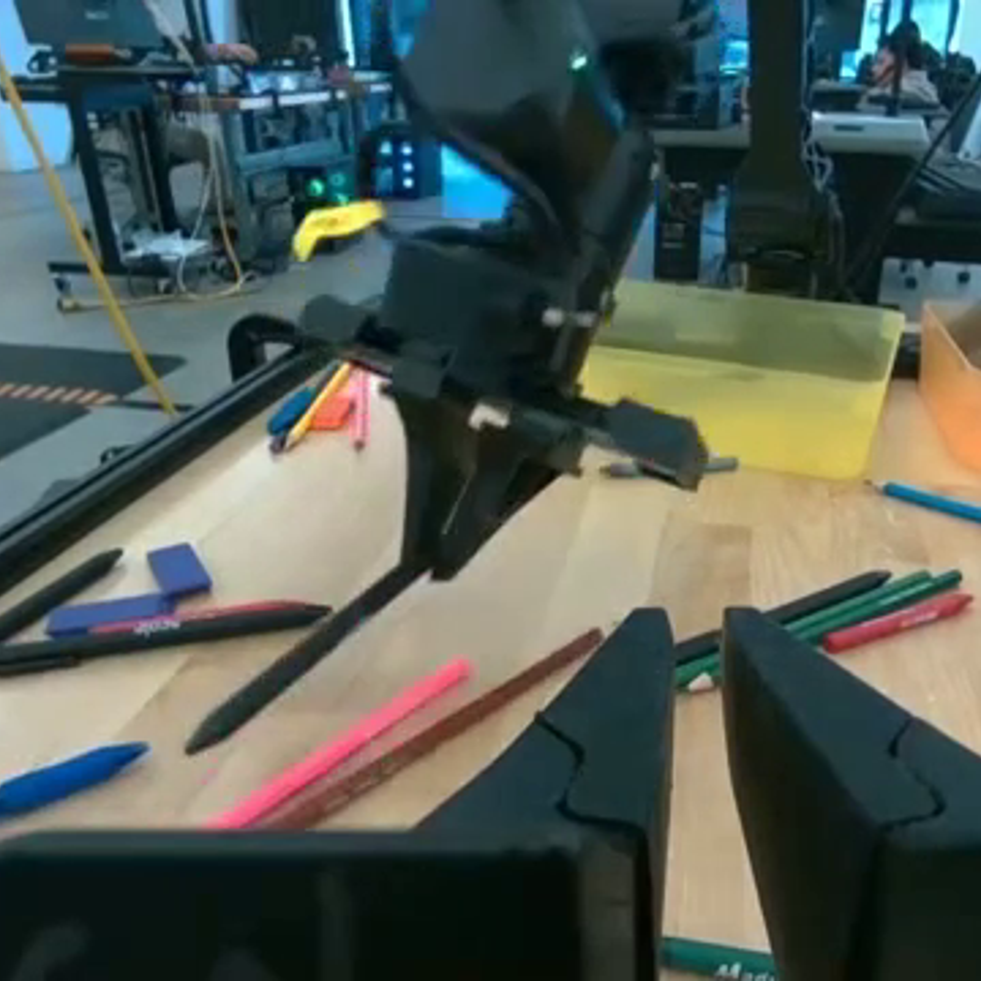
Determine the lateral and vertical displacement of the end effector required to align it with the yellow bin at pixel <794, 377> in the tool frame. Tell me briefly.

Move 9.6 centimetres right and 5.7 centimetres down.

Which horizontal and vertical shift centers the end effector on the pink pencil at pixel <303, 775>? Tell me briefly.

12.1 centimetres left and 14.1 centimetres down should do it.

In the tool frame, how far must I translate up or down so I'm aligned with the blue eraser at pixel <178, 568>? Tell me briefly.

Go 12.1 centimetres down.

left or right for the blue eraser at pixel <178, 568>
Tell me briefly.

For the blue eraser at pixel <178, 568>, it's left.

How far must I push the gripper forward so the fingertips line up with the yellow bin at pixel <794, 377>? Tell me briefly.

About 43.4 centimetres, forward only.

